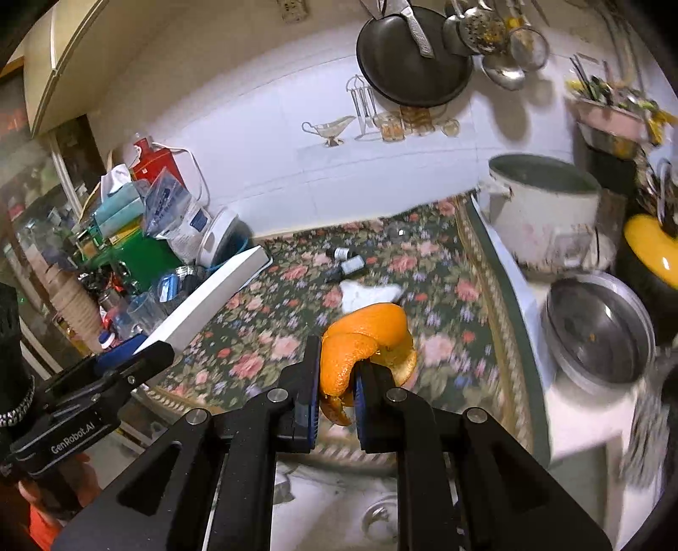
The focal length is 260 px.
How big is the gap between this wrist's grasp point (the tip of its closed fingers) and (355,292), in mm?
345

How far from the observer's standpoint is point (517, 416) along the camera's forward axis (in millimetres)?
227

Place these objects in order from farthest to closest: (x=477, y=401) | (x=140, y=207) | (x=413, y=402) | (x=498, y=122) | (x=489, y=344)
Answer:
(x=140, y=207) > (x=498, y=122) > (x=489, y=344) > (x=477, y=401) > (x=413, y=402)

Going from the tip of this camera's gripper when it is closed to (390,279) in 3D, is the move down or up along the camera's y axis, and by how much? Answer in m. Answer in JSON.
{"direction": "up", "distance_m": 0.038}

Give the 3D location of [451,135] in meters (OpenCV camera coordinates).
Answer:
(0.259, -0.313, 0.460)

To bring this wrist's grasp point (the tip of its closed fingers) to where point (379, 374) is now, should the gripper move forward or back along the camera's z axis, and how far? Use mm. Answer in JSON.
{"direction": "back", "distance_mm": 42}

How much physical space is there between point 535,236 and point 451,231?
8.26 inches

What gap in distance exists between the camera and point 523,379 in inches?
10.21

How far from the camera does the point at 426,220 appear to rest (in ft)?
1.926

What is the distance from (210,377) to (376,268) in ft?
1.281

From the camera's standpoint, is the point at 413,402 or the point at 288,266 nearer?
the point at 413,402

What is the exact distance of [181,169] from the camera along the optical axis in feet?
2.122

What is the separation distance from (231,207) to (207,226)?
0.100 m

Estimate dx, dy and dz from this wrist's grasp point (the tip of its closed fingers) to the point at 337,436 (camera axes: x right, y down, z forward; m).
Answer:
(0.006, 0.160, 0.156)

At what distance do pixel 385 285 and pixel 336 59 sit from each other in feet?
1.610

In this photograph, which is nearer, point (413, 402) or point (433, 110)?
point (413, 402)

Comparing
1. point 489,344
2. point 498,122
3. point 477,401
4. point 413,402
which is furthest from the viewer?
point 498,122

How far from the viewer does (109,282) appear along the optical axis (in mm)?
500

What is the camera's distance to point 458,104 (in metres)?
0.410

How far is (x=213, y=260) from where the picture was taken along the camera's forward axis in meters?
0.623

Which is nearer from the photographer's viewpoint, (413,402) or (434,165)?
(413,402)

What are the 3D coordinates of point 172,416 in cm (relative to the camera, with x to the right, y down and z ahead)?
(-28.8, 24.5, 35.7)

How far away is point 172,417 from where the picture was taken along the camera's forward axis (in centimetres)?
35.6

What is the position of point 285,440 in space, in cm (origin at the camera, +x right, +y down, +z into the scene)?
(-1.3, 4.5, 6.3)

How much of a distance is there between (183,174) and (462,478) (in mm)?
867

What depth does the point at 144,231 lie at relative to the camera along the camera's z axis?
53.2 cm
